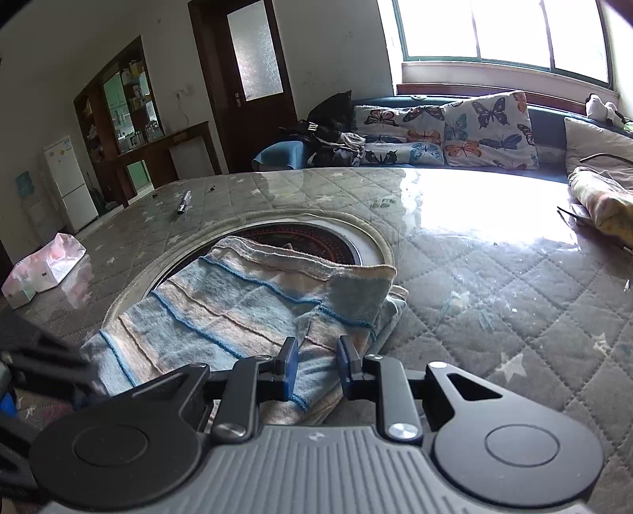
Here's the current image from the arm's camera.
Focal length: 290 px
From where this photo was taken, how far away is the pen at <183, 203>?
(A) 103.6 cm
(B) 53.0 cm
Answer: B
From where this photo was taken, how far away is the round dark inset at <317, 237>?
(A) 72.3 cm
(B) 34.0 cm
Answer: B
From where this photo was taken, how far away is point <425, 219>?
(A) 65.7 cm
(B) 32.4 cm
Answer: B
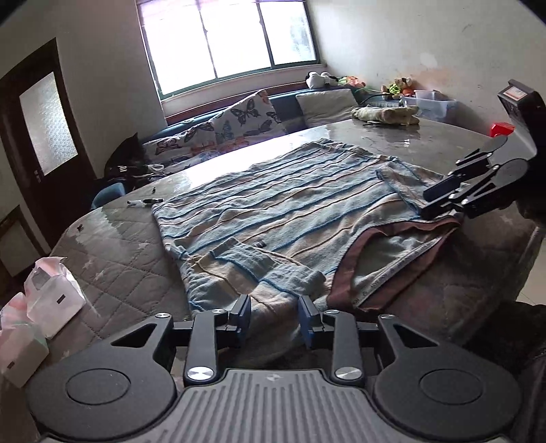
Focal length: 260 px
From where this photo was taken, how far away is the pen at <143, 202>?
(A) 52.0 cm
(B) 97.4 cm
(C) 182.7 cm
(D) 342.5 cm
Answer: A
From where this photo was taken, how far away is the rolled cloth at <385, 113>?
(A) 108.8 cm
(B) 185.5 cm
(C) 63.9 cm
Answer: C
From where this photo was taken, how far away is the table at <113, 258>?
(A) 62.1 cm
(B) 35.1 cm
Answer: B
